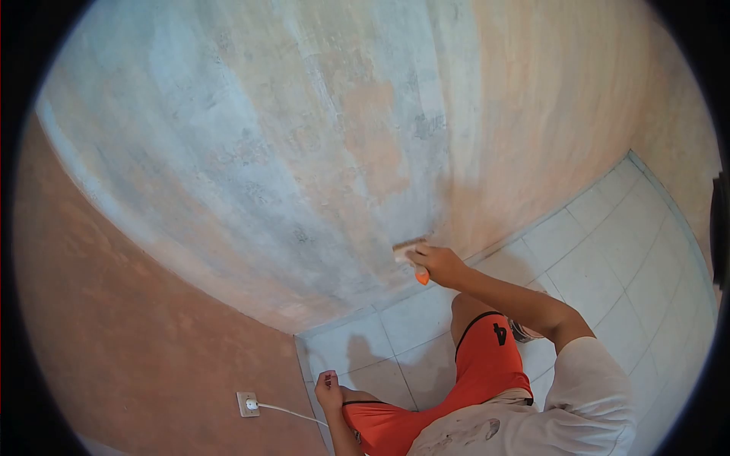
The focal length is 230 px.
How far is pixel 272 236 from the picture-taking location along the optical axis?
1.644ft

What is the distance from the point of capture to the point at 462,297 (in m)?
0.657

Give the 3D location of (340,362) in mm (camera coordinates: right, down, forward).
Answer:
(-137, 580, 911)

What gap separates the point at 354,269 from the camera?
0.712 metres

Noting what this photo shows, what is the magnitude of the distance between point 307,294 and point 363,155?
49.9 centimetres

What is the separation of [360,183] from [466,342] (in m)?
0.495

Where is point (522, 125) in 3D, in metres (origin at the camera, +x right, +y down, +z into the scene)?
(0.402, -0.280, 0.479)

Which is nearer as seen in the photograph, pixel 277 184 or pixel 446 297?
pixel 277 184

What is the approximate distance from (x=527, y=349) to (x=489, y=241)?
51.1 cm

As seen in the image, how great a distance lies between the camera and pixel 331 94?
1.044ft

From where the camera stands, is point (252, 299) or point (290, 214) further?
point (252, 299)

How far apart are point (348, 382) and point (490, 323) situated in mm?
662

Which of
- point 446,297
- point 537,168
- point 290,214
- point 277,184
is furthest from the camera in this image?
point 446,297

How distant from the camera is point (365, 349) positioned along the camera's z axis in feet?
3.041

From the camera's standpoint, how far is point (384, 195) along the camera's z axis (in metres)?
0.522

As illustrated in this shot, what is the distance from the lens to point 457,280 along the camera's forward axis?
1.550 ft

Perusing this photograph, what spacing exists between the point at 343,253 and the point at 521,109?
2.000 ft

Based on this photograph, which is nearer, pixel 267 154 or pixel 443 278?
pixel 267 154

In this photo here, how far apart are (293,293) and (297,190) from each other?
0.391m

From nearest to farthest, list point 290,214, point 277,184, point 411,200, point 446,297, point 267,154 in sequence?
point 267,154 < point 277,184 < point 290,214 < point 411,200 < point 446,297

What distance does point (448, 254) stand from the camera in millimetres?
499

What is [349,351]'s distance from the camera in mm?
932

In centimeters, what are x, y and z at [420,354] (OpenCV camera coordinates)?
(20.5, 51.3, 86.8)
